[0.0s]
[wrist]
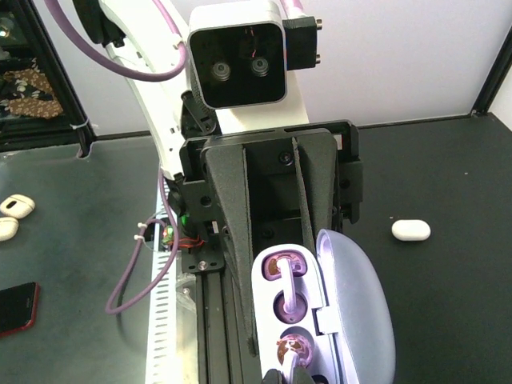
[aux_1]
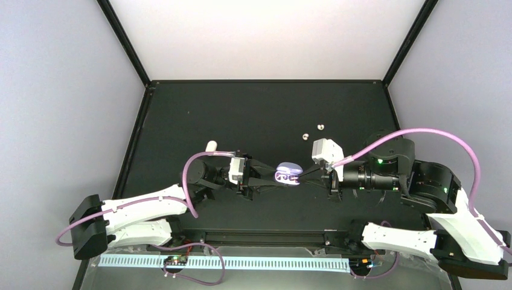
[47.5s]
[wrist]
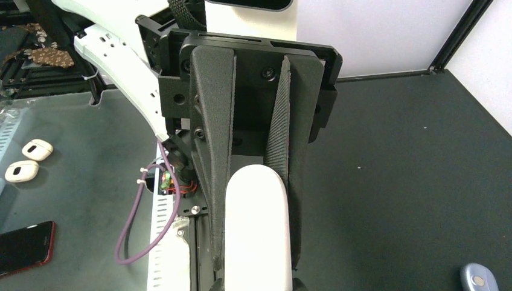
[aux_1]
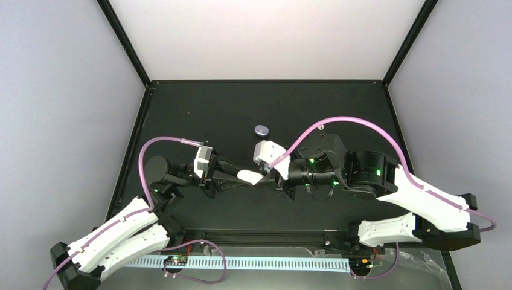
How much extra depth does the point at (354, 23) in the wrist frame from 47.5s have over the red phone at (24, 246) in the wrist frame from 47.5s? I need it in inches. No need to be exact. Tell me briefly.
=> Depth difference is 9 in.
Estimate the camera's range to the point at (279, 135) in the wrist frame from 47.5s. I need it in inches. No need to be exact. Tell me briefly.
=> About 5 in.
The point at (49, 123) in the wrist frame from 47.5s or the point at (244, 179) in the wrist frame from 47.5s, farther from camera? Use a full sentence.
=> The point at (49, 123) in the wrist frame from 47.5s is the more distant one.
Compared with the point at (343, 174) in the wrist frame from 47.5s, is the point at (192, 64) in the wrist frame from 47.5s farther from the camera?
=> no
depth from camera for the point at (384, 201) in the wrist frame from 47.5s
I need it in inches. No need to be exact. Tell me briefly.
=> Around 21 in.
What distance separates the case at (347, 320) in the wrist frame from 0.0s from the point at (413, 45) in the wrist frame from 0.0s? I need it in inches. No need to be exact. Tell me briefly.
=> approx 33 in
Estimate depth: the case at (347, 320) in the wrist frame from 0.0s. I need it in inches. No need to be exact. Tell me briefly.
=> It's 4 in away.
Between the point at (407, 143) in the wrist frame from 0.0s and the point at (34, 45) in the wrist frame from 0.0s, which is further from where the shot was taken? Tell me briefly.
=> It's the point at (407, 143) in the wrist frame from 0.0s.
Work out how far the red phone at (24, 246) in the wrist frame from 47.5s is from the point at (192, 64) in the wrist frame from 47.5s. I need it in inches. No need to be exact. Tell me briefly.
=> Best guess: 21 in.
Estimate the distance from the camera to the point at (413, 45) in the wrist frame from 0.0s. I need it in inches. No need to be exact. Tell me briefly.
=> It's 30 in away.
